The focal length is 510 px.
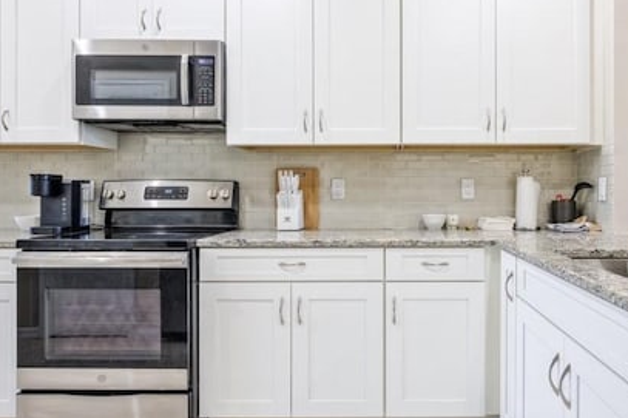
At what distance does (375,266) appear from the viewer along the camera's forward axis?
233 centimetres

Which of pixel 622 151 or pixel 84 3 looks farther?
pixel 84 3

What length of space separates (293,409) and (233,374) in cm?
32

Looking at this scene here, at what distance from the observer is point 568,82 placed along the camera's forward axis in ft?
8.08

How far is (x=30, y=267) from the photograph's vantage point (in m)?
2.40

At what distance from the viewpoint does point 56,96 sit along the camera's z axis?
2.84m

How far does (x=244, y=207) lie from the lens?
3055 mm

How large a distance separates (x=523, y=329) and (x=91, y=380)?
1.85 metres

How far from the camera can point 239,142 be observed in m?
2.71

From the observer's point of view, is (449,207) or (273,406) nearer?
(273,406)

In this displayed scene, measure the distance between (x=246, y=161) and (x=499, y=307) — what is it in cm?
165

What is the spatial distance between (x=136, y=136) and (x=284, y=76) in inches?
40.3

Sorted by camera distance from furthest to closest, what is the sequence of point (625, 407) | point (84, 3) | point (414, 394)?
point (84, 3), point (414, 394), point (625, 407)

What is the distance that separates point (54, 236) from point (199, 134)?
0.93 meters

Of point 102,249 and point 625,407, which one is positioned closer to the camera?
point 625,407

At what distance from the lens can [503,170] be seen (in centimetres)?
285

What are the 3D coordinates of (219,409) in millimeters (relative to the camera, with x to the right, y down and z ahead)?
(-419, 919, 2401)

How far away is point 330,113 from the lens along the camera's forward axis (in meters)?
2.63

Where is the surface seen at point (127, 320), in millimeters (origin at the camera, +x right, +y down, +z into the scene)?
(-804, 489, 2356)

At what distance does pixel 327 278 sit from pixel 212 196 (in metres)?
0.96

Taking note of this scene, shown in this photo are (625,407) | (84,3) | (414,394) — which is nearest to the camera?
(625,407)

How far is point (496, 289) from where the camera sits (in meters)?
2.25

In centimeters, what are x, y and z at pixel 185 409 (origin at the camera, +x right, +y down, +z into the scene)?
(-55, 88, 232)
